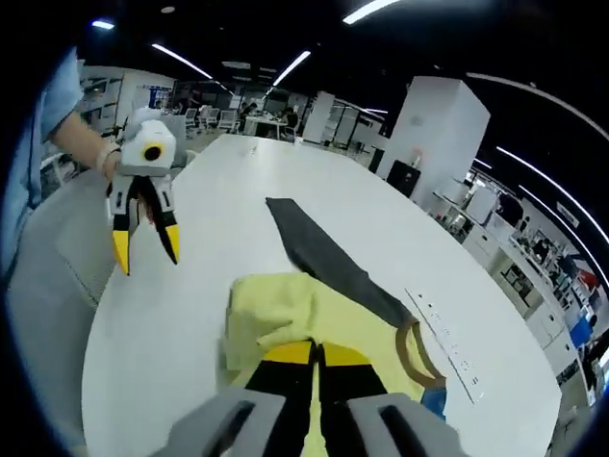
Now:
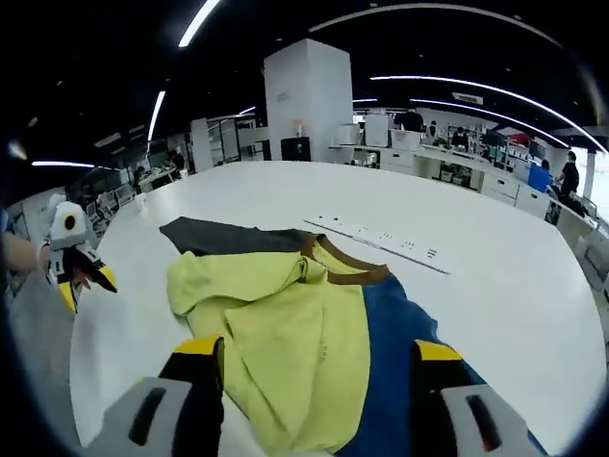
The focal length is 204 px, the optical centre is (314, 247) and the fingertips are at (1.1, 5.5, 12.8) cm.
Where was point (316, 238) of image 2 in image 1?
[413, 323]
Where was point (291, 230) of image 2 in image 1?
[397, 301]
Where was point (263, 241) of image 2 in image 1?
[369, 296]
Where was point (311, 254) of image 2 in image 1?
[404, 337]
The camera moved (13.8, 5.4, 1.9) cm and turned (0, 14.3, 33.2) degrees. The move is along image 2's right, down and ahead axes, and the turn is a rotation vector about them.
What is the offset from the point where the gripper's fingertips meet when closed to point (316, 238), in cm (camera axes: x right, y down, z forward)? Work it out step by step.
In image 1: (413, 323)
Lens distortion: too large to triangulate
Depth ~ 33.2 cm
Right of the camera = (x - centre x) * depth / focal length = (316 - 314) * 33.2 / 204 = 0.3 cm
Down from the camera = (y - centre y) * depth / focal length = (238 - 247) * 33.2 / 204 = -1.5 cm
From the fingertips = (right, down, depth) - fingertips = (0.3, -1.5, 33.2) - (1.1, 5.5, 12.8) = (-0.8, -7.0, 20.4) cm
Between the fingers? no
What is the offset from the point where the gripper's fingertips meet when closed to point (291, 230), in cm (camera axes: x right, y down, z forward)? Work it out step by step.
In image 1: (397, 301)
Lens distortion: too large to triangulate
Depth ~ 35.7 cm
Right of the camera = (x - centre x) * depth / focal length = (291 - 314) * 35.7 / 204 = -4.0 cm
Down from the camera = (y - centre y) * depth / focal length = (230 - 247) * 35.7 / 204 = -3.0 cm
From the fingertips = (right, down, depth) - fingertips = (-4.0, -3.0, 35.7) - (1.1, 5.5, 12.8) = (-5.1, -8.5, 22.9) cm
Between the fingers? no
